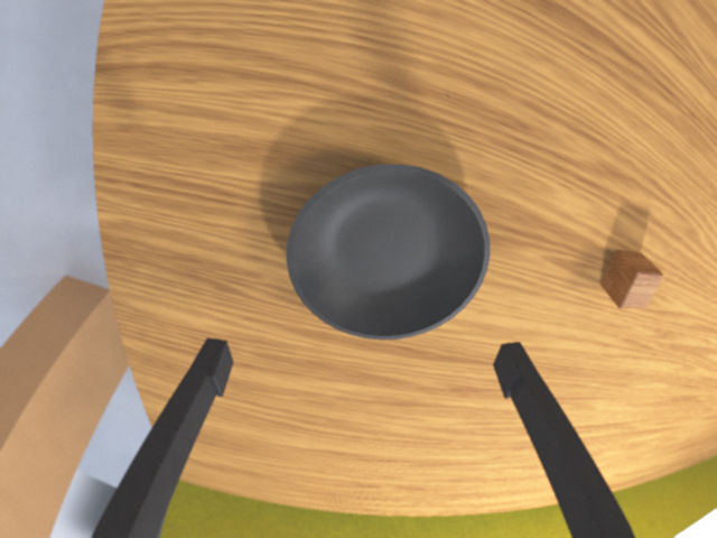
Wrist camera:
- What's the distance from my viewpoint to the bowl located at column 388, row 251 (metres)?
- That's 0.184 metres.
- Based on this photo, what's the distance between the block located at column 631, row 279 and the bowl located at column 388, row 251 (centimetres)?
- ~15.4 centimetres
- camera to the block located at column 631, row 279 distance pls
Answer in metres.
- I'd estimate 0.167 metres.
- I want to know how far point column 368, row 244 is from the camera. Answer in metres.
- Its depth is about 0.182 metres.
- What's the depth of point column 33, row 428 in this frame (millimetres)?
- The depth is 711 millimetres.
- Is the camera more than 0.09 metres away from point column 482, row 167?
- Yes
